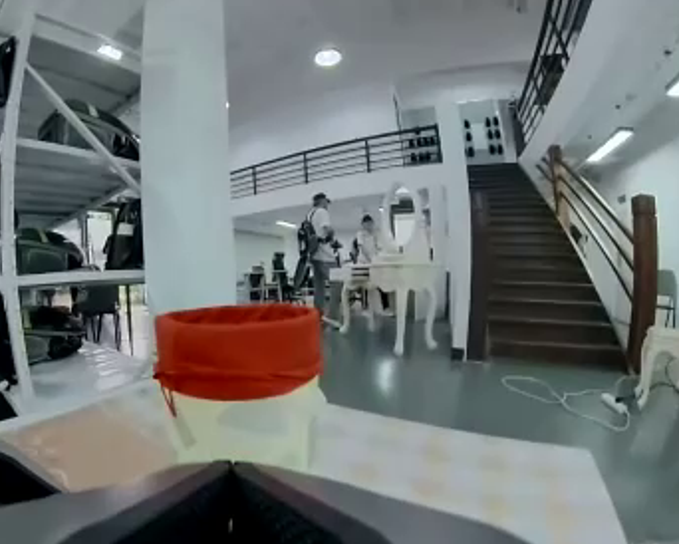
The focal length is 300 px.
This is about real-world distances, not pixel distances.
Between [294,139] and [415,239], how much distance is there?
5.37 metres

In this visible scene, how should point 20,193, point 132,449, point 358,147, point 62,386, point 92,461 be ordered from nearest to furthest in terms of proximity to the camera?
point 92,461, point 132,449, point 62,386, point 20,193, point 358,147

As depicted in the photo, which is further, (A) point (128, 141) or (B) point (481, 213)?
(B) point (481, 213)

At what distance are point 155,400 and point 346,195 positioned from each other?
648.2 cm

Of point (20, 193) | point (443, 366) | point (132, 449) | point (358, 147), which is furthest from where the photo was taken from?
point (358, 147)

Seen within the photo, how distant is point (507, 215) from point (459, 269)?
2.33m

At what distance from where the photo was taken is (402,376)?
2.16 meters

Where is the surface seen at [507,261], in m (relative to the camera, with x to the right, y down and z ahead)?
(1.892, -0.152, 3.439)

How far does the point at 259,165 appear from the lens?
7.13m

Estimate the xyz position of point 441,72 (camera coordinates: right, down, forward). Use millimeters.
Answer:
(2431, -4286, 6294)

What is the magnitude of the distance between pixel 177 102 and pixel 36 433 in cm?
100.3

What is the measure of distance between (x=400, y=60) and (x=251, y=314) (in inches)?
290.93

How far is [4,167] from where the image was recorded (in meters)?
0.47

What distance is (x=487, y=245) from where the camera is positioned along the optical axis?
7.776 feet

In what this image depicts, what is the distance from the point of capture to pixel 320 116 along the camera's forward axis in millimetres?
6974

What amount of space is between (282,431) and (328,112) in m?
7.74

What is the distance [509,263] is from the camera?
134.09 inches

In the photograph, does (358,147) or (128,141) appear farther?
(358,147)

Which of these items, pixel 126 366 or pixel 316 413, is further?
pixel 126 366

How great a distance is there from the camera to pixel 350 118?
270.65 inches

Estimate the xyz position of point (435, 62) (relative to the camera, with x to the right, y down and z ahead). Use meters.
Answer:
(2.244, -4.343, 6.016)

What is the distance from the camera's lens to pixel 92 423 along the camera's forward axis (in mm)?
318

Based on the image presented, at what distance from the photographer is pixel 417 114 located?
715.5 centimetres
